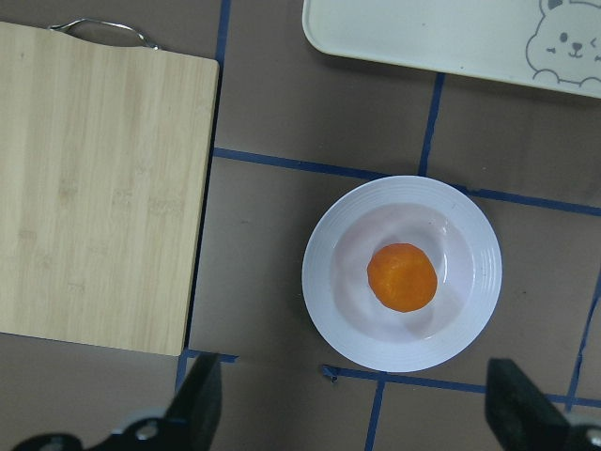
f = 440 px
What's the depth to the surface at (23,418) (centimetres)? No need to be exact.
approx. 52 centimetres
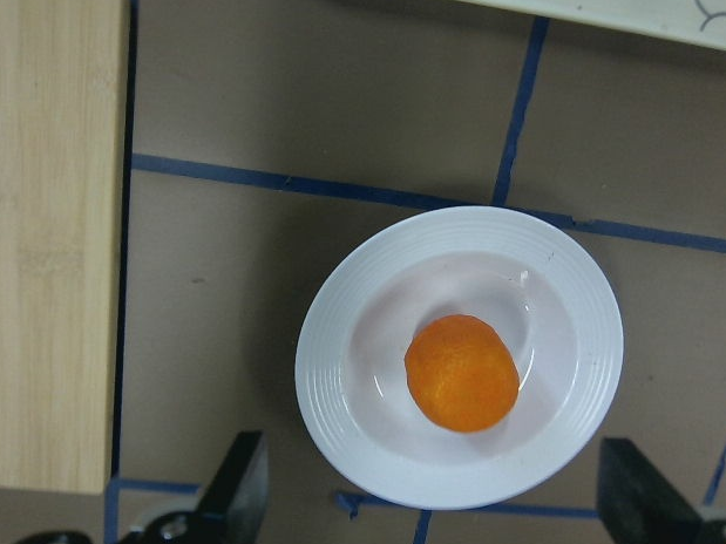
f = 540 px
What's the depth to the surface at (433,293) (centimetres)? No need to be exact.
approx. 37 centimetres
